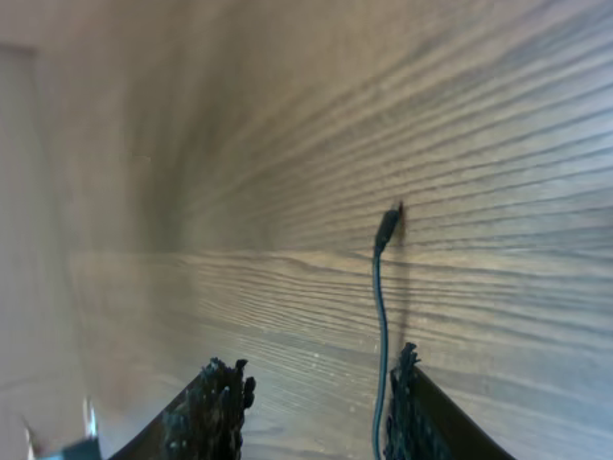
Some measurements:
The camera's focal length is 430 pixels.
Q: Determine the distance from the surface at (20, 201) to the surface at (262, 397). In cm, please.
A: around 66.1 cm
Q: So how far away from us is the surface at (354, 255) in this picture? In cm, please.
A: around 29.9 cm
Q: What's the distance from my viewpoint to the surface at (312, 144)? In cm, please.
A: around 31.5 cm
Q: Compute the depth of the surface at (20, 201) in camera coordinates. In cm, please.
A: around 80.3 cm
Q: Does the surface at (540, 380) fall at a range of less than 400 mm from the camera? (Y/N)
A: Y
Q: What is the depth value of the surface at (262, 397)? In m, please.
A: around 0.407 m
